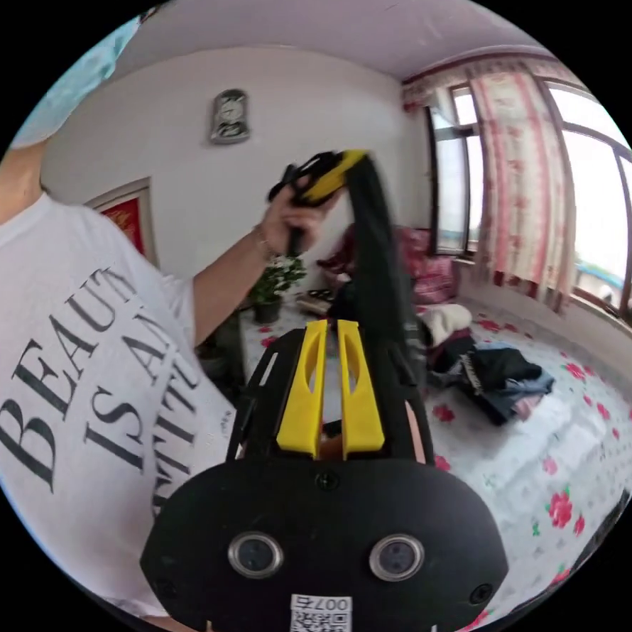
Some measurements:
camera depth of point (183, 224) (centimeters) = 118.1
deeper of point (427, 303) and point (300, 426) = point (427, 303)
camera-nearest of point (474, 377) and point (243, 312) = point (474, 377)
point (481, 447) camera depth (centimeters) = 38.8
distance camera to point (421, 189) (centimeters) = 165.2
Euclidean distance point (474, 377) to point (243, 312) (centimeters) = 142.4
